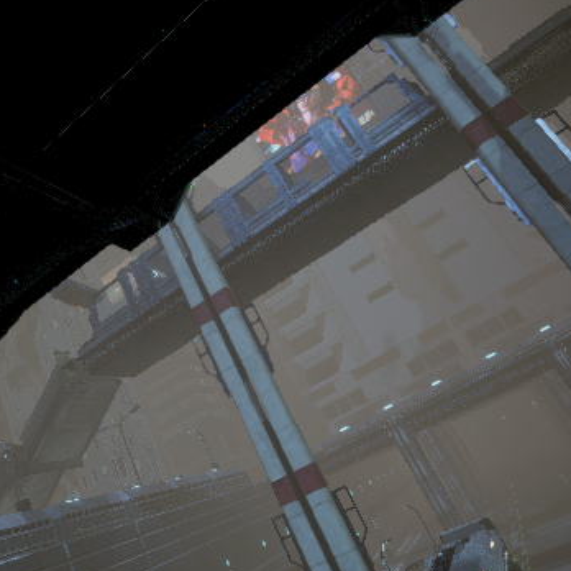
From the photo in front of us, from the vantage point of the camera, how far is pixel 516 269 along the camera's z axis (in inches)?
3352

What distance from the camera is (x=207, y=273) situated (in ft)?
84.6

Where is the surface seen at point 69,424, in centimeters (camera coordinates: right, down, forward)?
(-1373, 880, 3095)

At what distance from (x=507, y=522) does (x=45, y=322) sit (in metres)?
54.2

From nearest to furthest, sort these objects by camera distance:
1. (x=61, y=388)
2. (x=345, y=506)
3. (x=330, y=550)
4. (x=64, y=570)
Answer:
(x=330, y=550) < (x=64, y=570) < (x=61, y=388) < (x=345, y=506)

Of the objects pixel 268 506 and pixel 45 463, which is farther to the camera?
pixel 268 506

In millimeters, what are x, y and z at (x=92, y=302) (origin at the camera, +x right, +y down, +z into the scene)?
(-11521, 1054, 29574)

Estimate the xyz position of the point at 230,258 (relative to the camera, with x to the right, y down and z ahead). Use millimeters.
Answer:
(-3029, -1320, 26968)

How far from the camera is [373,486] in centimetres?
8114

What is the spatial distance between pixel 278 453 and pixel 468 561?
38.3 ft

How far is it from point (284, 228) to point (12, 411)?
48205 mm

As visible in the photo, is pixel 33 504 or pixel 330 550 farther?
pixel 33 504

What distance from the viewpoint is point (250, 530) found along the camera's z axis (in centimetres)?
4116

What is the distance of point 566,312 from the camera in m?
81.9

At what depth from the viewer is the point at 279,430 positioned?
75.0 ft

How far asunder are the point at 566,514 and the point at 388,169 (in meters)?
40.2

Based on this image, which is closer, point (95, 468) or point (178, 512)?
point (178, 512)

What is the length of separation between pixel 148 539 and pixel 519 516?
42.9 metres

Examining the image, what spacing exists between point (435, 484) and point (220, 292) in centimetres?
2978

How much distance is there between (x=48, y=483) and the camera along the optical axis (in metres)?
33.0

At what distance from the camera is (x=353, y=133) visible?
2597 centimetres

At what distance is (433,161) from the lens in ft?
88.1

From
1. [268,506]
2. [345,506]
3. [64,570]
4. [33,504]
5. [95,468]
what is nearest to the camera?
[64,570]
